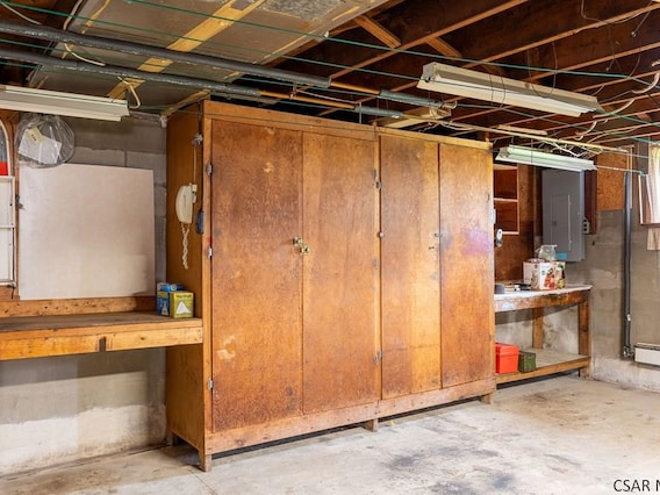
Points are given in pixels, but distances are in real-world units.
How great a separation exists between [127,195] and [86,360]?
1084 millimetres

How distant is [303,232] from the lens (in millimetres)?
3692

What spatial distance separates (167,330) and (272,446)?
1.17 meters

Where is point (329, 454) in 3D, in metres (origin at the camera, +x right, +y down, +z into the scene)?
(0.00, 1.33, 3.59)

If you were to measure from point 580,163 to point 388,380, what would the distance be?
8.54 ft

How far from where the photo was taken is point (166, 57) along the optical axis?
8.24 ft

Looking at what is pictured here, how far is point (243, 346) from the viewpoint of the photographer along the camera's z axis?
11.3 ft

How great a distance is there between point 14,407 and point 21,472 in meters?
0.38

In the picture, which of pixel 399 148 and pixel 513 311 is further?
pixel 513 311

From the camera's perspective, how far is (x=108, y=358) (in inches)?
140

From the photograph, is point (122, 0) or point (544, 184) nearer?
point (122, 0)

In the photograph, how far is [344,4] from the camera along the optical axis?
2.19 m

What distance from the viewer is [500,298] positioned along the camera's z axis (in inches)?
197

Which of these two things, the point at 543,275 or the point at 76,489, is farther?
the point at 543,275

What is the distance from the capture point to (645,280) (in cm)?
534

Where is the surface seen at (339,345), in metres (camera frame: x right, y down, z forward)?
(0.07, 0.68, 3.86)

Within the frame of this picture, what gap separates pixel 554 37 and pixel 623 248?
338 centimetres

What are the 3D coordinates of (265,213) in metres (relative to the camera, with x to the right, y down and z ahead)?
(-0.41, -0.22, 3.53)

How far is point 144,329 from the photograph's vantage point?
307 cm

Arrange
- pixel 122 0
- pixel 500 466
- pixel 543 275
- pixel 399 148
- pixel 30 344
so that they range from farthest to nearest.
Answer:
pixel 543 275 → pixel 399 148 → pixel 500 466 → pixel 30 344 → pixel 122 0

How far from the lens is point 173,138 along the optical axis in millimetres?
3680

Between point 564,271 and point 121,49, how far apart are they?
16.0 ft

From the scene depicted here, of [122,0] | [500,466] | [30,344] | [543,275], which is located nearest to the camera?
[122,0]
